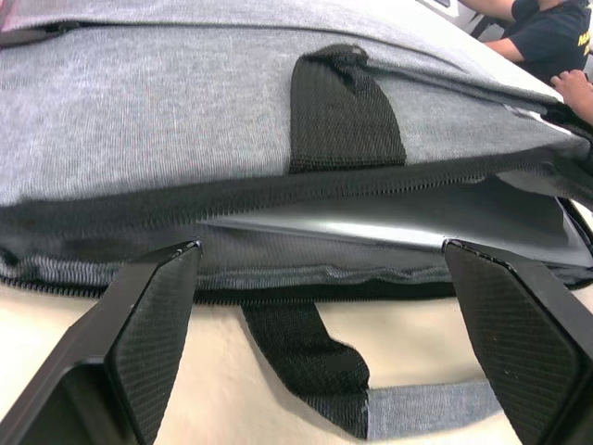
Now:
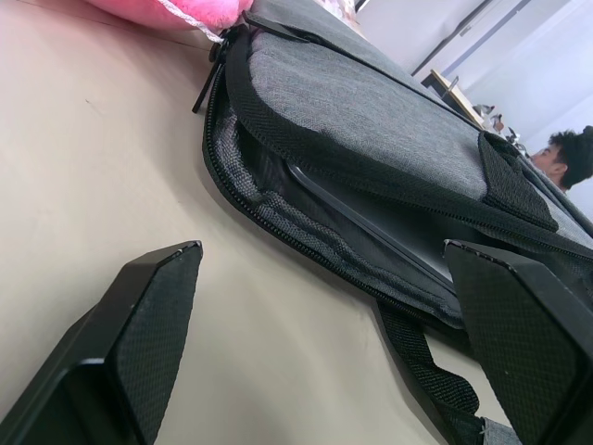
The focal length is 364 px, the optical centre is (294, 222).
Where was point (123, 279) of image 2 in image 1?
on the gripper
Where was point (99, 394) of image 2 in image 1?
on the gripper
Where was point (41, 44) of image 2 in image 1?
out of view
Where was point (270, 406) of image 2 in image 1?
out of view
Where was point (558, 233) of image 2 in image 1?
[399, 167]
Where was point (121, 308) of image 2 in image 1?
on the gripper
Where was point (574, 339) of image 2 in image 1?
on the gripper
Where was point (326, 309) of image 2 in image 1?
hidden
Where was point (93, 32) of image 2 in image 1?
out of view
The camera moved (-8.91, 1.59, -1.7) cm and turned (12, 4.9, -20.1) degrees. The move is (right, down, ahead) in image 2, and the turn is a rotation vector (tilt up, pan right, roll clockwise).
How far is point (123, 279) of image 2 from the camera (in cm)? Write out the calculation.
Match in image 1: it moves with the camera, so can't triangulate
Depth by eye: about 7.1 cm
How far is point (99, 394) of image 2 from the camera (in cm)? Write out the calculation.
Match in image 1: it moves with the camera, so can't triangulate
Depth by eye: about 5.6 cm
